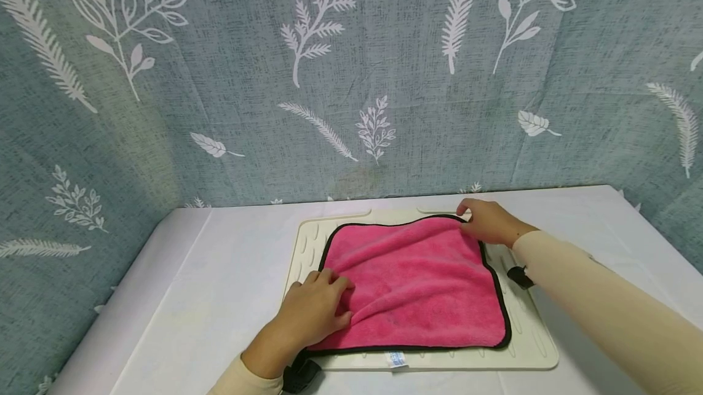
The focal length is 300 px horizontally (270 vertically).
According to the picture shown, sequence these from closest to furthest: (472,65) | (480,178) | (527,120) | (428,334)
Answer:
(428,334) < (472,65) < (527,120) < (480,178)

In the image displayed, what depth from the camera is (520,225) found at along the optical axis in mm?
425

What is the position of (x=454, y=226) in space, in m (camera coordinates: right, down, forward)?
(0.194, 0.061, 0.559)

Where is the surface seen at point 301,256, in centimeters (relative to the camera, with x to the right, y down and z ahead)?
(-9.5, 12.4, 57.2)

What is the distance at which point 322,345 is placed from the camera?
44.1 cm

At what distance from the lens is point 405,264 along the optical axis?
524 mm

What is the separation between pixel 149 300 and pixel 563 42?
0.849m

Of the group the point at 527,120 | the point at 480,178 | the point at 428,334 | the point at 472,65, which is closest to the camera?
the point at 428,334

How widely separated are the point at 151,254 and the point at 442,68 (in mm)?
682

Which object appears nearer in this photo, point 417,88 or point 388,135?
point 417,88

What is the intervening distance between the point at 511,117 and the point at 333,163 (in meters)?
0.355

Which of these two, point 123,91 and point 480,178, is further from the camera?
point 480,178

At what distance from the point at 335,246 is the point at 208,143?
1.098 feet

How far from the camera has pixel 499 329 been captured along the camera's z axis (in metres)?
0.423

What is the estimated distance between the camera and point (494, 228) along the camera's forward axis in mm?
436

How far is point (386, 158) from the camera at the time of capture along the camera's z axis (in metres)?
0.607

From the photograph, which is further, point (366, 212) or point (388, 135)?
point (366, 212)

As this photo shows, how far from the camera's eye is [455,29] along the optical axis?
0.452 metres

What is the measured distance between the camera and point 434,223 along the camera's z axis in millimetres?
560

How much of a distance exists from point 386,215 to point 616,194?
0.471 m

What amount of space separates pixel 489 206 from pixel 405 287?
19.6cm

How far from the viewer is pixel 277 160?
2.015 feet

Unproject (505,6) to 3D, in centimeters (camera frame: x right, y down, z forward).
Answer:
(22.8, -31.5, 42.7)
